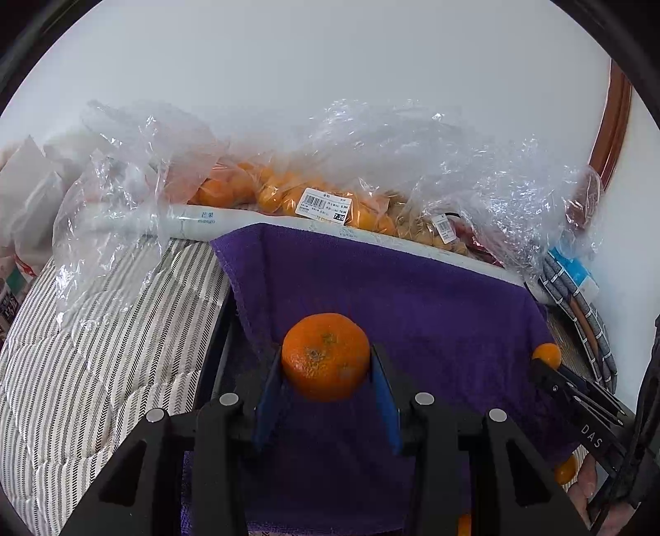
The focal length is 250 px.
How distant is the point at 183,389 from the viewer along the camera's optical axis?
0.13 metres

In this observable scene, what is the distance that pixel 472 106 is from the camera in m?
0.26

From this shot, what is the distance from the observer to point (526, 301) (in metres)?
0.24

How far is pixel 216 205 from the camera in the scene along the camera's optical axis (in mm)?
243

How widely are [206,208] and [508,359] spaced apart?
1.061ft

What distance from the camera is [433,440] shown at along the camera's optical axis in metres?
0.06

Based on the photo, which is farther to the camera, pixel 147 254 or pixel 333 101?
pixel 333 101

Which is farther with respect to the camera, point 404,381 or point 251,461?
point 251,461

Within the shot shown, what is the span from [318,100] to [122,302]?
31.7 centimetres

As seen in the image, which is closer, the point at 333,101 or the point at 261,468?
the point at 261,468

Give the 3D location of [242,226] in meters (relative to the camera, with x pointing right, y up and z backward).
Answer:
(-0.072, 0.052, -0.209)

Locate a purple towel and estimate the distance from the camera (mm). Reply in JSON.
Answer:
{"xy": [413, 297], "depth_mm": 228}

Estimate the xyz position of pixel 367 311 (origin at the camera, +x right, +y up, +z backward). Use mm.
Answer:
(34, -21, -206)

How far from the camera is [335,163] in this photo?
0.29m

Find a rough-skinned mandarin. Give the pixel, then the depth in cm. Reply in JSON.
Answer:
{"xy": [326, 357], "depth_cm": 9.9}

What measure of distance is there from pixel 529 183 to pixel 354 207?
253 mm

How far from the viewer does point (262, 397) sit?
0.250ft

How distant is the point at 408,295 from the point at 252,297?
0.460ft

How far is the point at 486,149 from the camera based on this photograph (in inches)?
10.52
